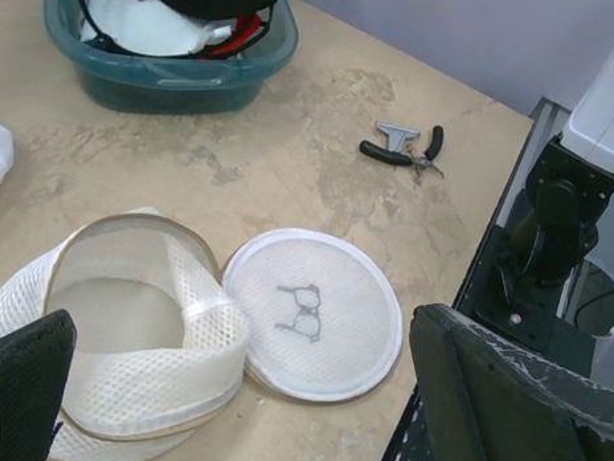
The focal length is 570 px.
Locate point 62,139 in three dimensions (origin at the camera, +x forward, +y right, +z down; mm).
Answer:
(533, -235, -87)

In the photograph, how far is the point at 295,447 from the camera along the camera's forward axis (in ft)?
1.352

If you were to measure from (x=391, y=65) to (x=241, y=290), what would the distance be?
41.2 cm

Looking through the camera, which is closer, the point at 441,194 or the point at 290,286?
the point at 290,286

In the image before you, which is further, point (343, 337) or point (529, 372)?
point (343, 337)

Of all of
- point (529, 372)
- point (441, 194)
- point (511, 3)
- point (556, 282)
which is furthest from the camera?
point (511, 3)

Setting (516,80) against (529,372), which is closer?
(529,372)

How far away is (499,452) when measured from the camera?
0.349 ft

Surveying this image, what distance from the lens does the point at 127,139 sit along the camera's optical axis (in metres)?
0.554

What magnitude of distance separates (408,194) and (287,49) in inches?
7.62

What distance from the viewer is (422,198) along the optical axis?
0.606 metres

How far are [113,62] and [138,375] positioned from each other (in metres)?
0.290

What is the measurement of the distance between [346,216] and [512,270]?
0.165 metres

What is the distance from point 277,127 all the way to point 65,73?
9.19 inches

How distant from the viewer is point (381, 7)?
0.792m

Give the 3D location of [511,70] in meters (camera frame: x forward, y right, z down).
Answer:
(0.765, 0.272, -0.213)

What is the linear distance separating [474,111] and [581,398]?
682mm

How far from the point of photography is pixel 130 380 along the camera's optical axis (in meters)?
0.345

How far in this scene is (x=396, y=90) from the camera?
2.344 feet

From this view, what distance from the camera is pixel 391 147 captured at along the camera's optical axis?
635mm

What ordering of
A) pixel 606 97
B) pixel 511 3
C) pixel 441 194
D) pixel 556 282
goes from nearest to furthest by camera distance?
pixel 606 97 → pixel 556 282 → pixel 441 194 → pixel 511 3

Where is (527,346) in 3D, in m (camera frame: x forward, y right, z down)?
(0.509, 0.193, 0.101)

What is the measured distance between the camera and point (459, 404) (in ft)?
0.408
